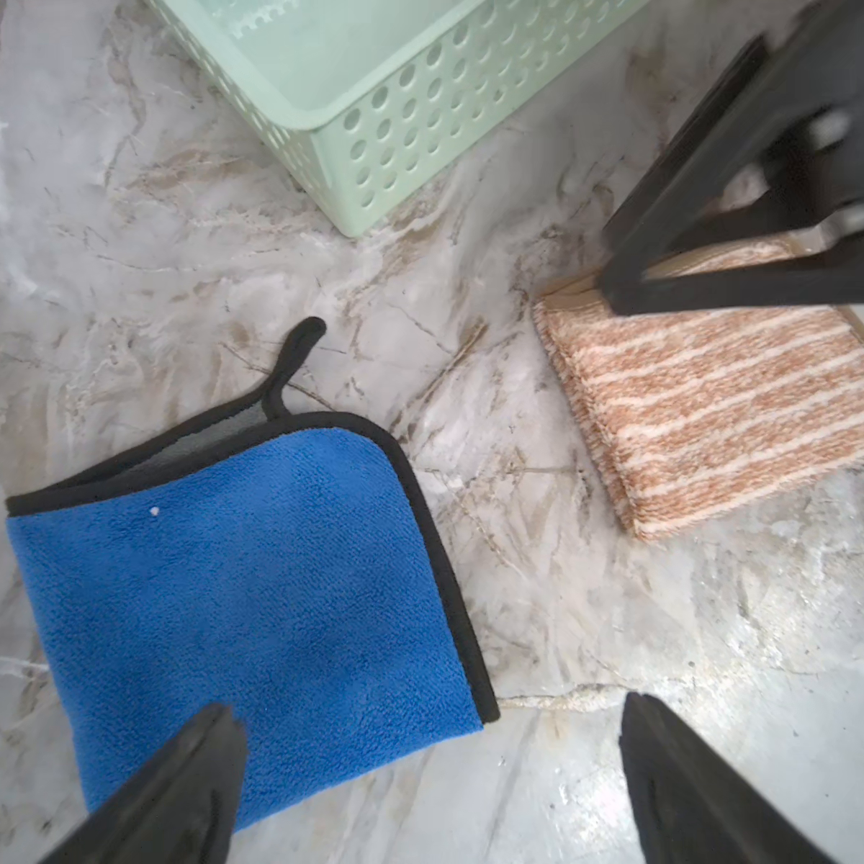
Right now, the mint basket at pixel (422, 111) is 0.217 m from the gripper tips.
The blue cloth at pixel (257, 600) is positioned to the gripper's left.
The forward offset of the blue cloth from the gripper's fingertips along the gripper's axis is 0.090 m.
